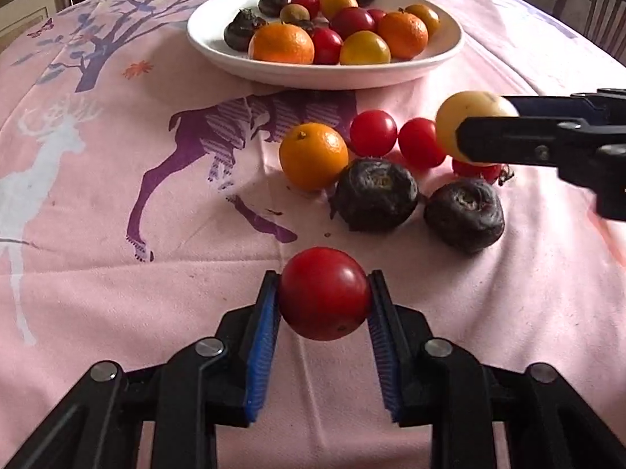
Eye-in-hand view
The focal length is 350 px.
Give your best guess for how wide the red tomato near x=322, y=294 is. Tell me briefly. 29mm wide.
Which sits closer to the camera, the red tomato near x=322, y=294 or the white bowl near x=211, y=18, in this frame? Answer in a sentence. It's the red tomato.
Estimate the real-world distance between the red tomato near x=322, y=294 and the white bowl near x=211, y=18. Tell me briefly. About 310mm.
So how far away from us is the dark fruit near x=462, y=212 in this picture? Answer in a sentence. The dark fruit near x=462, y=212 sits about 159mm away.
